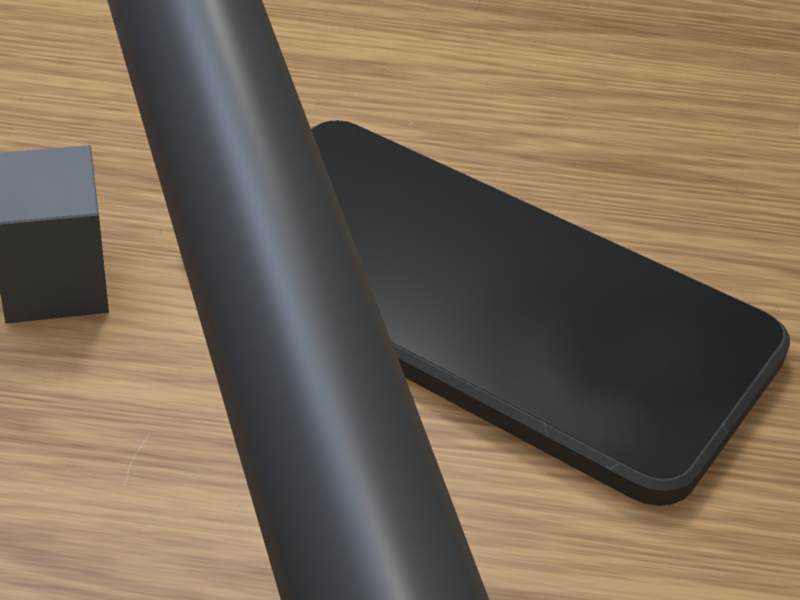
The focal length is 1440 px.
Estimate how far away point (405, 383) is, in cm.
17.1
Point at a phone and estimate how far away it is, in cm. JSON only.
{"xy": [550, 321], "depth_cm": 34.0}
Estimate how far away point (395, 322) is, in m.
0.336
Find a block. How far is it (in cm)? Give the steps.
Location: (50, 235)
Opposite edges: (39, 149), (56, 317)
Apparent size = √((56 - 39)² + (317 - 149)²) = 169 px
Real size ≈ 4.0 cm
Distance from the camera = focal length · real size / apparent size = 1440 · 4.0 / 169 = 34.1 cm
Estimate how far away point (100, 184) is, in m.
0.381
